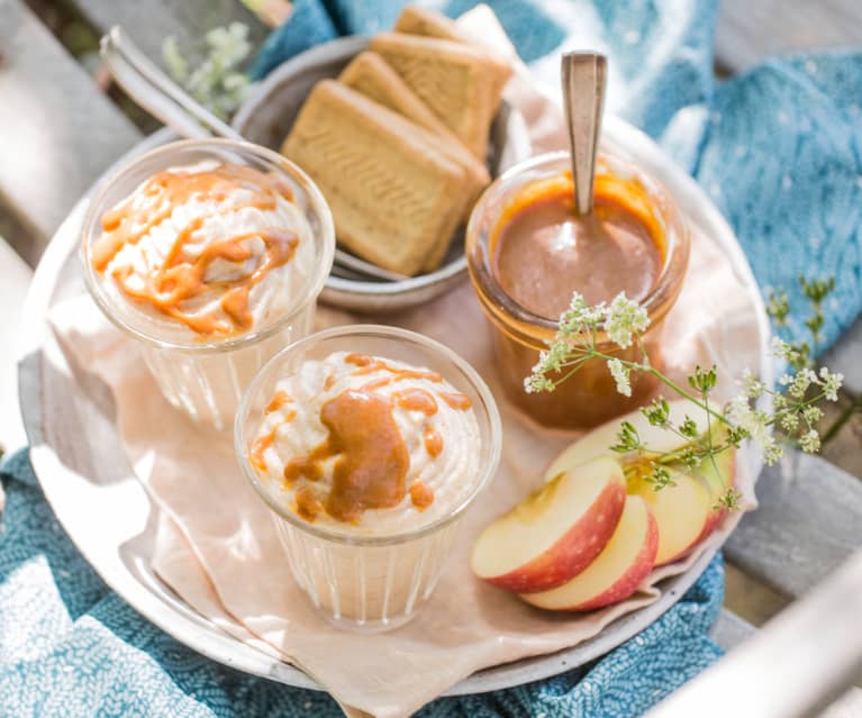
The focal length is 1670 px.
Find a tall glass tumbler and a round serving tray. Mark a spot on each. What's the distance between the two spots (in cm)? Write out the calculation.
Tall glass tumbler: at (368, 559), depth ≈ 53.9 cm
Round serving tray: at (130, 517), depth ≈ 59.9 cm
Gap in the image plane ≈ 8.7 cm
Depth gap = 59.9 - 53.9 = 6.0 cm
Straight-line distance = √(gap in the image plane² + depth gap²) = √(8.7² + 6.0²) = 10.6 cm
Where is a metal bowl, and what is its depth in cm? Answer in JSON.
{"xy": [282, 115], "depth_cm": 66.0}
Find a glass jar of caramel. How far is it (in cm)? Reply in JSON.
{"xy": [568, 263], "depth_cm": 59.1}
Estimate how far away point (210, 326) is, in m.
0.562
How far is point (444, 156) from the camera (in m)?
0.621
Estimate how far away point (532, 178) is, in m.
0.605
